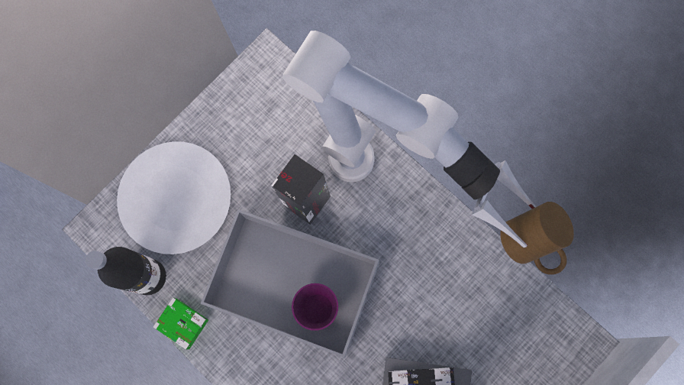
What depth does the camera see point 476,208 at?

1.22 metres.

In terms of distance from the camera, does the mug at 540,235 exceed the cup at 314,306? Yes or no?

No.

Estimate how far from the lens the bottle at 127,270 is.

1.34 metres.

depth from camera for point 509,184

1.29 metres.

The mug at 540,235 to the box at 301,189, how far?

0.43 metres.

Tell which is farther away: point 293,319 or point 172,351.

Point 172,351.

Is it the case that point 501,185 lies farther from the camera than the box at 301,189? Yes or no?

Yes.

